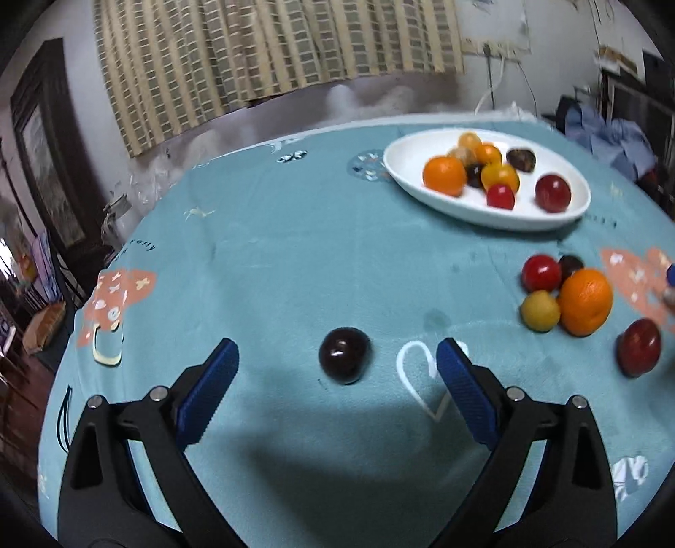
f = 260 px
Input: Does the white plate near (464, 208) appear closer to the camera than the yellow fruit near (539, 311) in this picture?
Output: Nope
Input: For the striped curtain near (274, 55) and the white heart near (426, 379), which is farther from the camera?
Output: It would be the striped curtain.
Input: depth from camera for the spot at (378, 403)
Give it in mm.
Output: About 124 mm from the camera.
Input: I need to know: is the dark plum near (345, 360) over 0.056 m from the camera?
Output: Yep
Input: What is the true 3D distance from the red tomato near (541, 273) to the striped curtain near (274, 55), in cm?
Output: 90.4 cm
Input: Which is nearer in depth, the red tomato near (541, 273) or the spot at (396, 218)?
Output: The red tomato near (541, 273) is closer.
